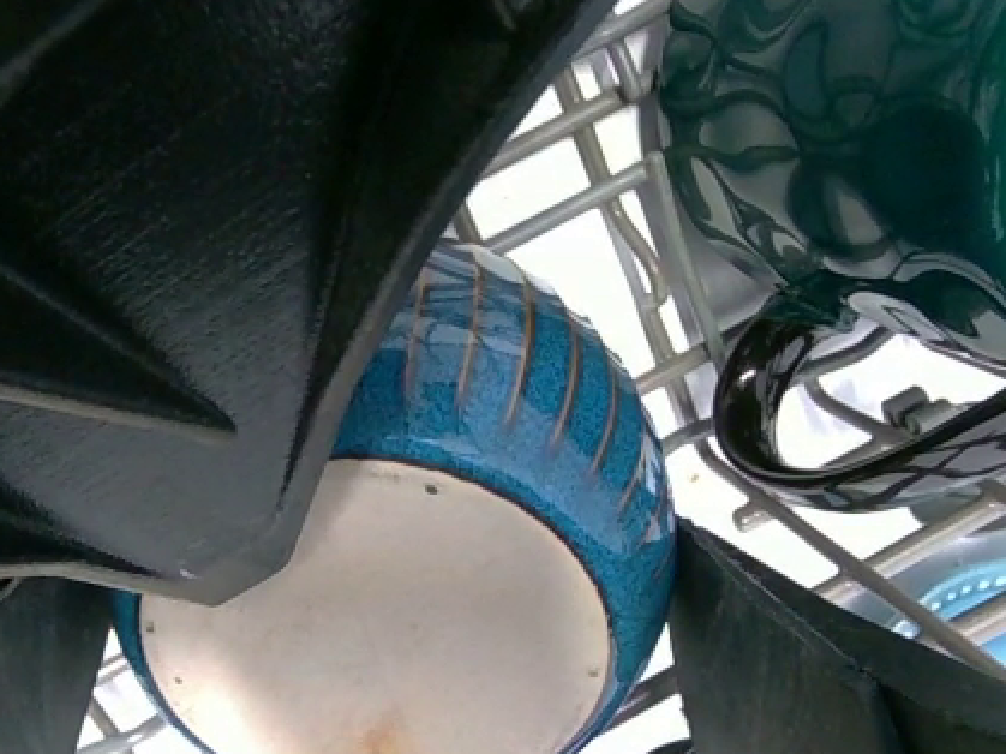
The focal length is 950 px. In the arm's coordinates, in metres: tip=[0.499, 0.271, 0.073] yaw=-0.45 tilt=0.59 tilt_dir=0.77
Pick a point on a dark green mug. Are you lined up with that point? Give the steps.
Dark green mug: at (882, 94)
Where the gripper would land: (386, 541)
Error right in the picture ≈ 0.064 m
Error up in the picture ≈ 0.067 m
Picture right, in the arm's axes = (cos(yaw), sin(yaw)) = (cos(-0.45), sin(-0.45)) = (0.900, -0.435)
Picture up, in the arm's axes = (-sin(yaw), cos(yaw)) = (0.435, 0.900)
Move = error right × picture right + error up × picture up = 0.064 × (0.900, -0.435) + 0.067 × (0.435, 0.900) = (0.087, 0.032) m
New position = tip + move = (0.499, 0.271) + (0.087, 0.032) = (0.586, 0.303) m
Distance to move = √(0.087² + 0.032²) = 0.093 m
Lined up (within 0.02 m)? 0.093 ≥ 0.02, so no
